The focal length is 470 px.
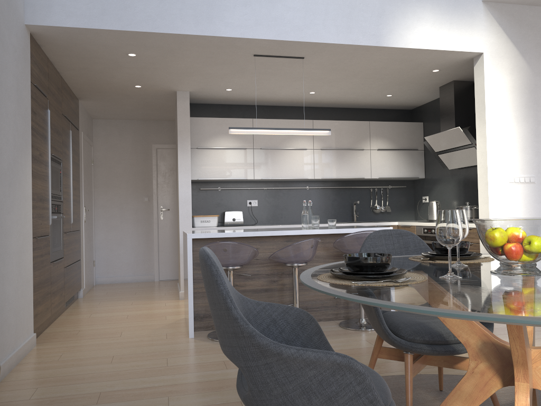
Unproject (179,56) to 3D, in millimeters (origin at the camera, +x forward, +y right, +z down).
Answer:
(4413, -858, -1381)

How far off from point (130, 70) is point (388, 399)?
14.2 ft

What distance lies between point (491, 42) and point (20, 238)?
4.49 meters

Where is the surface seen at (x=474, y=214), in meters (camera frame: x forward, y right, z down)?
(5.33, 2.32, 0.14)

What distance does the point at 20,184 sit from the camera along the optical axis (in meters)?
3.43

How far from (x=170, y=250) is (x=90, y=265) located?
1206mm

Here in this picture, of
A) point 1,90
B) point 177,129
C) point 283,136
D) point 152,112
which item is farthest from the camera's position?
point 152,112

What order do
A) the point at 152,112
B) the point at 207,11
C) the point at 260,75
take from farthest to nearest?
the point at 152,112 > the point at 260,75 > the point at 207,11

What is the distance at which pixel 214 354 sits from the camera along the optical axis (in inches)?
132

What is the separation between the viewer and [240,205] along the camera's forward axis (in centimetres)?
637

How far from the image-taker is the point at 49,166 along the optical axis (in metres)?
4.31

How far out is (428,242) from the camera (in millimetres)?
5452

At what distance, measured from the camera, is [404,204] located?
692cm

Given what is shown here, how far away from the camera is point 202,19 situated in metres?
3.91

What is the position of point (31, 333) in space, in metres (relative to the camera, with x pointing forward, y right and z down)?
(3.63, -1.85, 1.01)

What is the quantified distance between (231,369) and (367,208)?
4237mm

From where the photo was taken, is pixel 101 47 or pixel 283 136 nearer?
pixel 101 47

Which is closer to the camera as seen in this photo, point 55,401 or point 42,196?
point 55,401

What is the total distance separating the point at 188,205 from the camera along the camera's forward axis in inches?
221

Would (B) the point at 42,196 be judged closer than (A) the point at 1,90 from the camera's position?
No

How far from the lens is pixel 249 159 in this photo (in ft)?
20.0

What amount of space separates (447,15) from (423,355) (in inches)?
136

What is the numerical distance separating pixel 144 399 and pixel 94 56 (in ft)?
10.4
